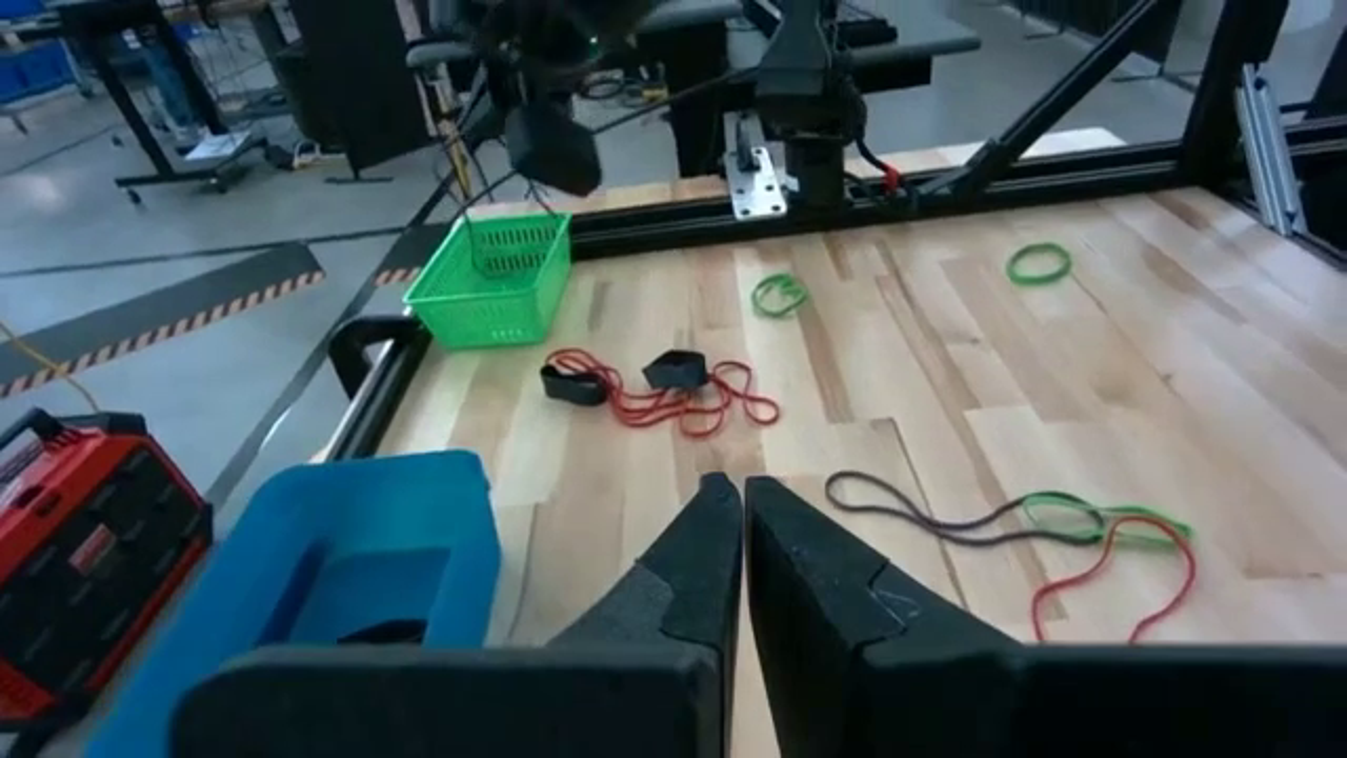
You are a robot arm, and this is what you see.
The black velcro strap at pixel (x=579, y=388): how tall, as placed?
0.017 meters
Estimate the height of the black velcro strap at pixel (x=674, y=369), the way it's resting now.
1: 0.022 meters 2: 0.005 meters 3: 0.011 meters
1
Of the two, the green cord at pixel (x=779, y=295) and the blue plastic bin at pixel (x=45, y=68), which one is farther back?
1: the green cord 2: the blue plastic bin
2
